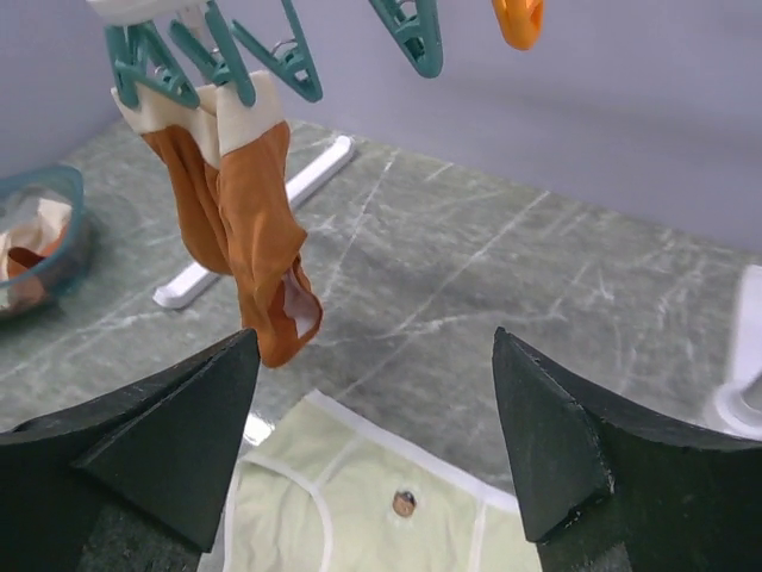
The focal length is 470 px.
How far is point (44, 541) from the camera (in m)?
0.063
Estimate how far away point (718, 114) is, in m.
0.491
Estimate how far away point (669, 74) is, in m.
0.489
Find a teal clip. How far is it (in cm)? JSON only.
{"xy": [413, 32], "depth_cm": 20.9}
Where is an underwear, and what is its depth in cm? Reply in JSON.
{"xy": [223, 149], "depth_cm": 29.2}
